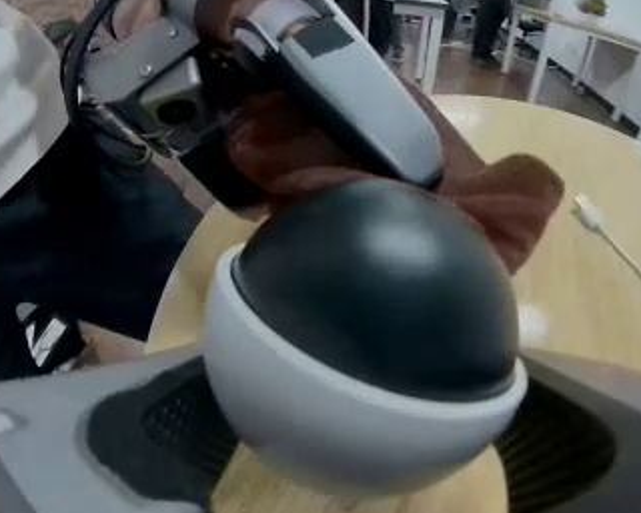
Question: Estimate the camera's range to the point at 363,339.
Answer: 2.0 in.

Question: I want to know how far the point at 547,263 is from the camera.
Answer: 6.2 in.

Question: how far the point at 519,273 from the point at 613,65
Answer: 117.8 in.

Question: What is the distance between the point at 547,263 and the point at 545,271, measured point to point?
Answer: 0.3 in.

